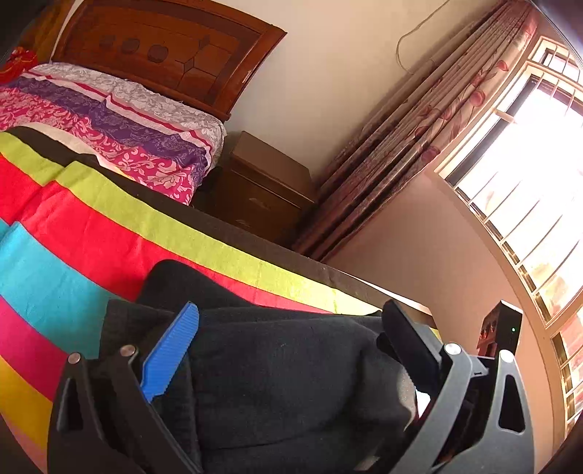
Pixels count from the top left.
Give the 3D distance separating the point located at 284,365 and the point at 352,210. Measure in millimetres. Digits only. 1066
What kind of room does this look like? It looks like a bedroom.
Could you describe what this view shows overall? A dark piece of clothing lies on a brightly striped cover, with black gripper fingers at the bottom of the view. Behind it are a patterned bedspread, a wooden headboard and a small brown cabinet. A long curtain hangs beside a bright window on the right.
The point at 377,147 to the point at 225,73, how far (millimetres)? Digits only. 900
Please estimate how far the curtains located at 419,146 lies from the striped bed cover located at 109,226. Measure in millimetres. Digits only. 1087
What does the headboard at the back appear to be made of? It appears to be made of reddish-brown wood.
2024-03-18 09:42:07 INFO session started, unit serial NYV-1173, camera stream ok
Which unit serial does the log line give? NYV-1173
